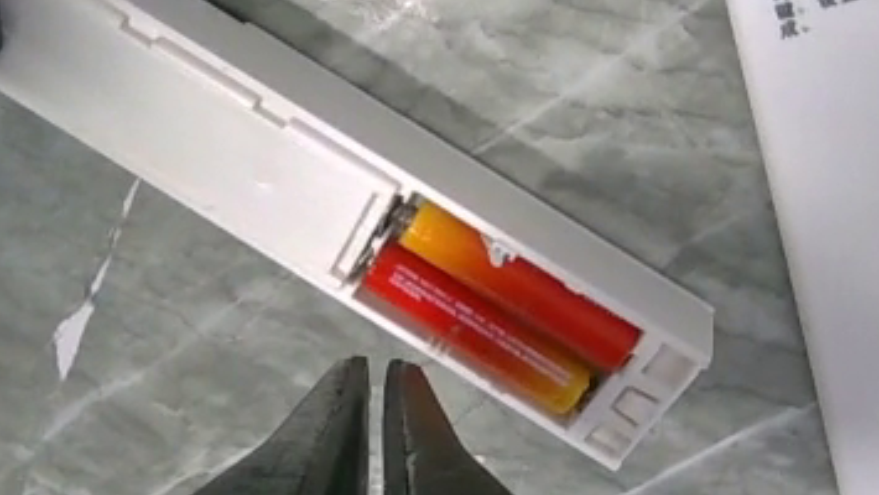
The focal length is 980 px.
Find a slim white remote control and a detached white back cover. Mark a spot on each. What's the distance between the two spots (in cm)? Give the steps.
Slim white remote control: at (194, 120), depth: about 16.4 cm
Detached white back cover: at (835, 97), depth: about 15.6 cm
Difference across the image: about 10.4 cm
Depth difference = 16.4 - 15.6 = 0.8 cm
Total distance = sqrt(difference across the image^2 + depth difference^2) = sqrt(10.4^2 + 0.8^2) = 10.4 cm
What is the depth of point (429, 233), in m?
0.163
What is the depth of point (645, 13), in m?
0.161
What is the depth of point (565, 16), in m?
0.165
